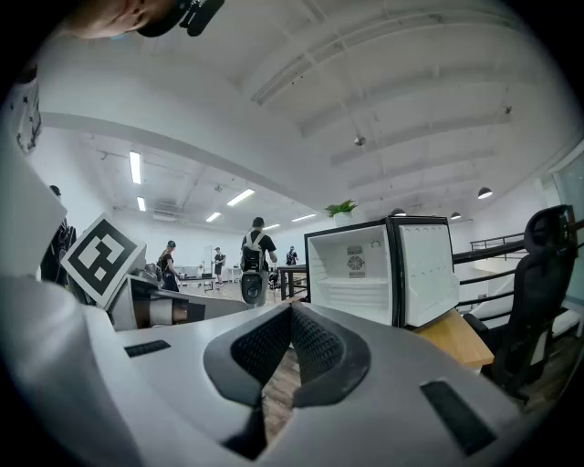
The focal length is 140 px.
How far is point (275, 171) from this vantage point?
1835mm

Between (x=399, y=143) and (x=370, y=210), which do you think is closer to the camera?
(x=399, y=143)

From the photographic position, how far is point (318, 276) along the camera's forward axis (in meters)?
0.71

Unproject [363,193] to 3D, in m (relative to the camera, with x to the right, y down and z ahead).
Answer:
(2.389, -1.310, 4.223)

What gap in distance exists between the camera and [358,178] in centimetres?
363.0

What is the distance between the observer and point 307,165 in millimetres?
2527

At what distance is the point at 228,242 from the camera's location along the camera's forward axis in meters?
5.47

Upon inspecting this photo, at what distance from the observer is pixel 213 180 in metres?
3.22

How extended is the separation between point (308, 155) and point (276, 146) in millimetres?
971

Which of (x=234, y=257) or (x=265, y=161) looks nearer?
(x=265, y=161)

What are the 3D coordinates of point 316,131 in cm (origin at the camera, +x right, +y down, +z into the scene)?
(47.2, -200.4, 234.8)

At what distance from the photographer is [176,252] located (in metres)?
4.22

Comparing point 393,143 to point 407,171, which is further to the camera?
point 407,171

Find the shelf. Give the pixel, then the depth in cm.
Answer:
[350,286], 72.0 cm

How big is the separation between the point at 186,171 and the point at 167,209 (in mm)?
2383

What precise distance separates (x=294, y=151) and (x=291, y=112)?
2.416 ft

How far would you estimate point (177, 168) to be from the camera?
262.8 cm

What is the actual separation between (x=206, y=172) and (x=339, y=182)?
3.58 meters
